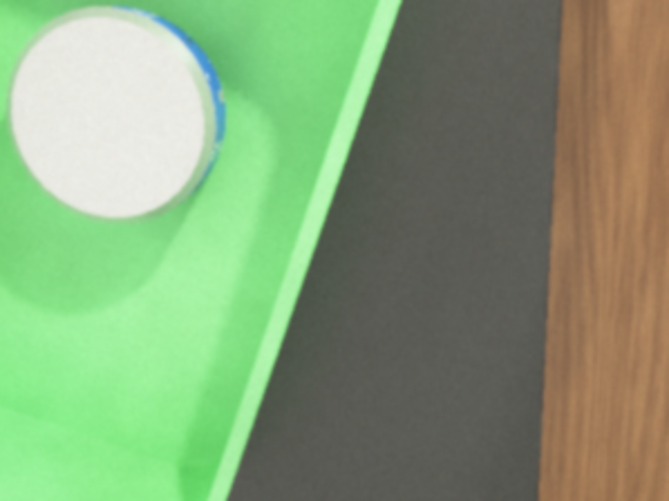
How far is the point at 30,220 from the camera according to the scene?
1.358 ft

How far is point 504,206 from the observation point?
1.326 feet

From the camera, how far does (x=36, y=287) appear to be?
1.382 ft

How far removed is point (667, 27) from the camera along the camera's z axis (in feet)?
3.503

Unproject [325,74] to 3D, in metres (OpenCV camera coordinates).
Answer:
(-0.004, -0.074, 0.392)

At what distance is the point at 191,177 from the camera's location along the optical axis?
370 millimetres

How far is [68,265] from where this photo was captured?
41.8 centimetres

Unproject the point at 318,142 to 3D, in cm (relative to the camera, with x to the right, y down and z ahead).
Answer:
(-0.7, -4.6, 39.9)

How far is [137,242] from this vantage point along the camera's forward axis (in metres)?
0.414

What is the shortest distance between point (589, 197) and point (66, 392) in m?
0.825

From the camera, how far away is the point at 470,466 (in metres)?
0.434

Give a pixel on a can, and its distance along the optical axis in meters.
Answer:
(115, 112), 0.365 meters
